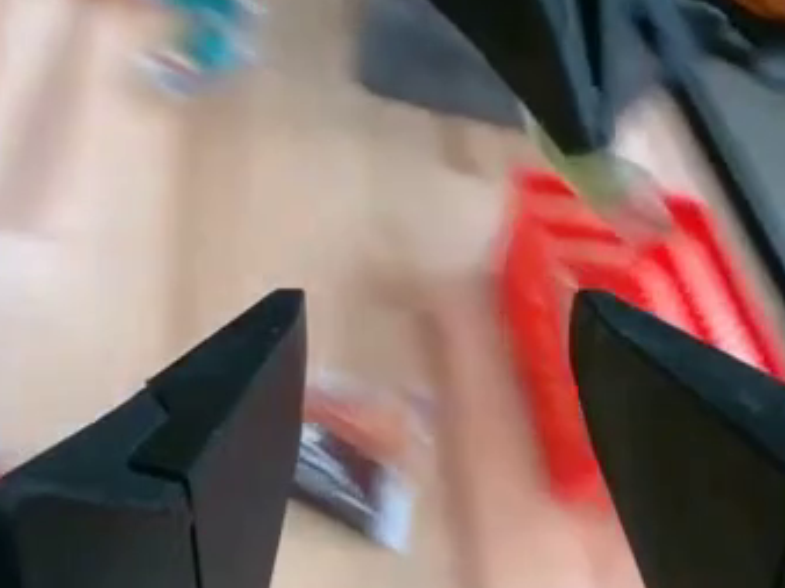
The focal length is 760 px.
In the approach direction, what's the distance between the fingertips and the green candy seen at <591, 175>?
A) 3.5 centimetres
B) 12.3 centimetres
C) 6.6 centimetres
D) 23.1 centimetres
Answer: B
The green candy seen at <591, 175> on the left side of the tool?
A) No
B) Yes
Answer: A
